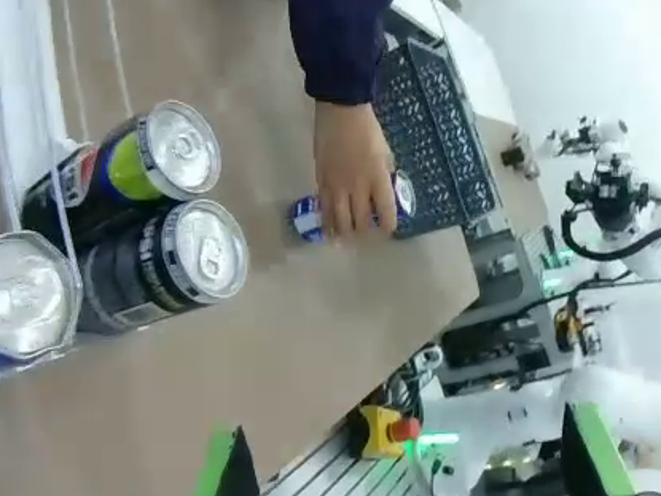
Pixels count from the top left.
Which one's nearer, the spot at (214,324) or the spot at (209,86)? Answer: The spot at (214,324)
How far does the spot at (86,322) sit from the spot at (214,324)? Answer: Roughly 17.1 centimeters
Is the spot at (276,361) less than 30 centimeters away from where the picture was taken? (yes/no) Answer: No
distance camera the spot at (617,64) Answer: Roughly 375.4 centimeters
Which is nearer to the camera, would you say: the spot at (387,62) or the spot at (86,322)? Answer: The spot at (86,322)
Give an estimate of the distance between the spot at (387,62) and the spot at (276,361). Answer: Roughly 51.6 centimeters
